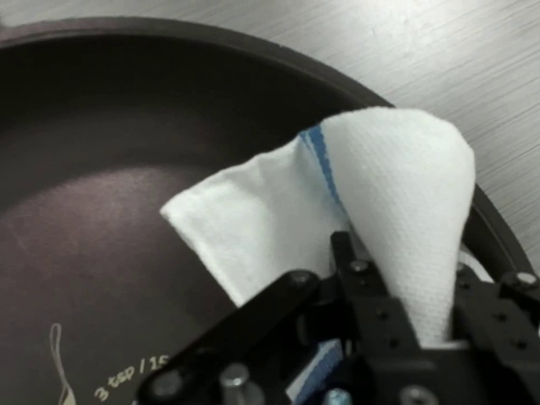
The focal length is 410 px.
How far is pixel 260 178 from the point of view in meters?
0.178

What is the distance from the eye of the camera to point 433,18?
22.2cm

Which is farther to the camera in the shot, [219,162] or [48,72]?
[219,162]

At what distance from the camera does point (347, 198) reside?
0.462 feet

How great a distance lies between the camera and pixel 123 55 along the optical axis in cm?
16.1

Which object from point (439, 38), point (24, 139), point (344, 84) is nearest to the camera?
point (344, 84)

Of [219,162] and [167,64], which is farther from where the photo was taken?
[219,162]

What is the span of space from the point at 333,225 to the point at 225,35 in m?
0.082

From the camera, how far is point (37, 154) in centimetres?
19.1

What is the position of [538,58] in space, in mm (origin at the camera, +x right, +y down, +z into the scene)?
(149, -81, 219)

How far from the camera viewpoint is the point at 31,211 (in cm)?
19.8

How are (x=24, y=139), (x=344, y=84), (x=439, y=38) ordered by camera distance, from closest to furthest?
(x=344, y=84), (x=24, y=139), (x=439, y=38)

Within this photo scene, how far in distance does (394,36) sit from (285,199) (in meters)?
0.117

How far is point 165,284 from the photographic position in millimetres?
196

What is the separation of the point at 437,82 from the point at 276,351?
0.581ft

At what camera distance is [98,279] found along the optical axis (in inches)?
7.69

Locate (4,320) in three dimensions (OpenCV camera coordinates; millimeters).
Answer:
(-116, 52, 192)

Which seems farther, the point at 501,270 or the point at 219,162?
the point at 219,162

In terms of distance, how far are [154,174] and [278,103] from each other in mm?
70

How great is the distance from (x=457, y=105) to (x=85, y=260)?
201mm

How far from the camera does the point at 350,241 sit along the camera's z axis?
14.9cm

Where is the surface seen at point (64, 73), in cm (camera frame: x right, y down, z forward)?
(-7.9, -5.0, 16.6)

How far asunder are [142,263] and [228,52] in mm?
104
